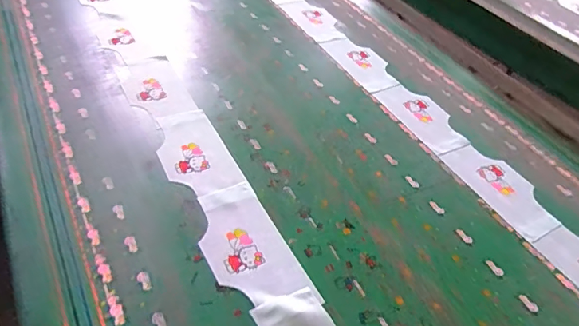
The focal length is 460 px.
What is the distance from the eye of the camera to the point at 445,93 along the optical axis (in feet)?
3.986

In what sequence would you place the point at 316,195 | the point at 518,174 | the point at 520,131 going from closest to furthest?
the point at 316,195, the point at 518,174, the point at 520,131

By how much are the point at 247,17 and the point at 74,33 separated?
0.498 meters

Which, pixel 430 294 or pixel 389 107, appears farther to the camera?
pixel 389 107

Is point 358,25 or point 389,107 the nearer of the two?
point 389,107

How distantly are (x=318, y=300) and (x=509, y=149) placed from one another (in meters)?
0.638

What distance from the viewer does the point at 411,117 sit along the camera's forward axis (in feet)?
3.724

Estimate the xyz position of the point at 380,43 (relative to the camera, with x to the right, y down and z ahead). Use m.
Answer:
(0.275, -0.362, 1.391)

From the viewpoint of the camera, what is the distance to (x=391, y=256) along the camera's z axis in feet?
2.681

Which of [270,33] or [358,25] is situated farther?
[358,25]

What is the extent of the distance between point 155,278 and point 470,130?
2.637 feet

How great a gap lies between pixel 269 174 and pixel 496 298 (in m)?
0.467

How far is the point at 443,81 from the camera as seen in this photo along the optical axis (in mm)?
1253

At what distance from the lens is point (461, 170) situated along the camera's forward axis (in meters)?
1.008

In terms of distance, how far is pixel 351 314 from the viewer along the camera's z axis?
0.724m

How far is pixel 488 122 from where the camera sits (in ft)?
3.783

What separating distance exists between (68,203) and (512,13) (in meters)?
1.756

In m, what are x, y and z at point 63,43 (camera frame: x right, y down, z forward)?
(-0.582, -0.307, 1.178)

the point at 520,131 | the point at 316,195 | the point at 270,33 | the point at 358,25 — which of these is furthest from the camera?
the point at 358,25

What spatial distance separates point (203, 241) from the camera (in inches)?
30.77

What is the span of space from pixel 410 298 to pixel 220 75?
72.2cm

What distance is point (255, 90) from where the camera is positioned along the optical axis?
1.128 m

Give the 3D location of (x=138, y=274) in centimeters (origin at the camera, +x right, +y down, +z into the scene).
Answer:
(-23.9, 17.6, 72.4)
